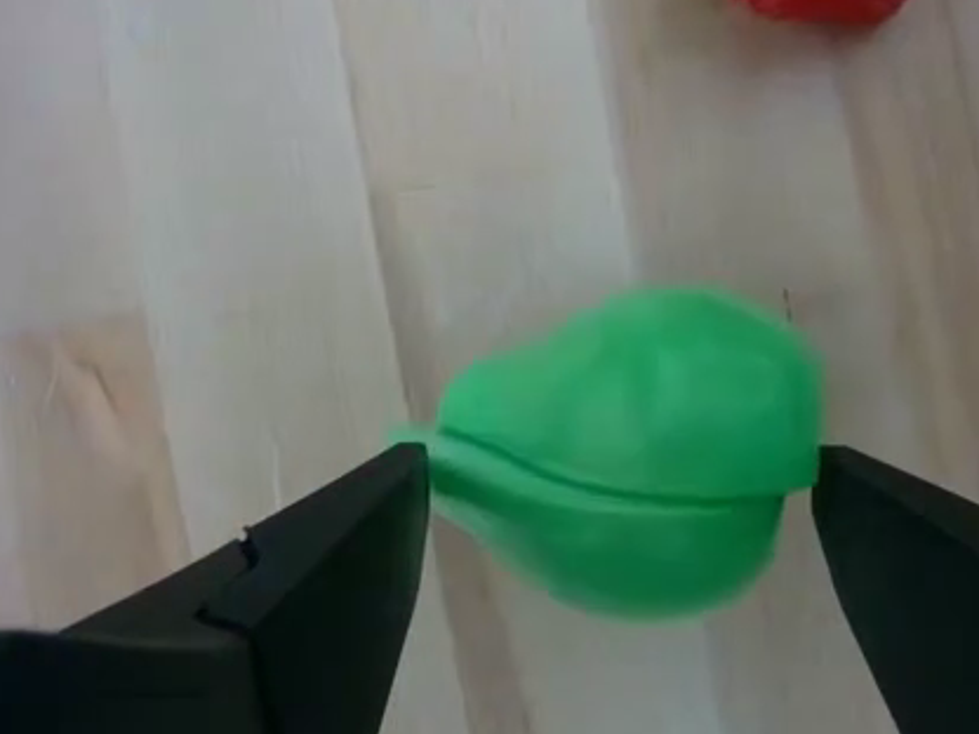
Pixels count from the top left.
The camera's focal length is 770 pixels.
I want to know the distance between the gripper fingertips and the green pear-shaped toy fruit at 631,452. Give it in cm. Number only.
0.5
